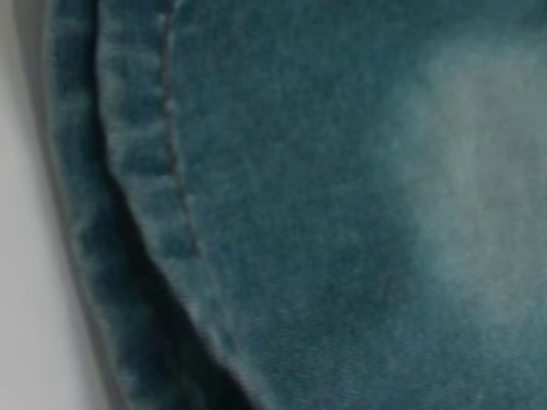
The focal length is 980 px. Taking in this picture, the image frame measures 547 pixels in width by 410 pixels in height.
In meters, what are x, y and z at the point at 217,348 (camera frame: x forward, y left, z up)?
(0.190, 0.011, -0.028)

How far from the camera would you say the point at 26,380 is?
16.8 centimetres

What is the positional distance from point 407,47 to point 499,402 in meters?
0.091

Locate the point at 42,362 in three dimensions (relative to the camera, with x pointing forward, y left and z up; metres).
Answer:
(0.170, 0.040, -0.027)

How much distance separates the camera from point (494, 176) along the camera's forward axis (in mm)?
259

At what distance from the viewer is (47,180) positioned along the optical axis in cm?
17.6

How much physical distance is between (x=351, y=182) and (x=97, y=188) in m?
0.065

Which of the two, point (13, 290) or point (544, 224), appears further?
point (544, 224)

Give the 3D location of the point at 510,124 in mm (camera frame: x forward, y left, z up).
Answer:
(266, -64, 22)

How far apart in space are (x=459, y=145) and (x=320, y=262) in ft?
0.195

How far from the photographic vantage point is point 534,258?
266 millimetres

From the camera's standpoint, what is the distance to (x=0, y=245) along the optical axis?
0.168 metres

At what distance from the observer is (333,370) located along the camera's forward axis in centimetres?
21.0

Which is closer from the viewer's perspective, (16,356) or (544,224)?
(16,356)

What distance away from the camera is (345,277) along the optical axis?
217 mm

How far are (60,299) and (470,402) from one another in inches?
4.38

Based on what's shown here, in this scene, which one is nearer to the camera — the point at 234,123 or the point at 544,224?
the point at 234,123

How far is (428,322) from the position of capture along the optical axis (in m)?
0.233

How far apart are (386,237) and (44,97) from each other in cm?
8.9

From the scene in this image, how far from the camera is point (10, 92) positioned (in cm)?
17.3

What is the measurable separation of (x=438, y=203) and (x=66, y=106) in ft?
0.343
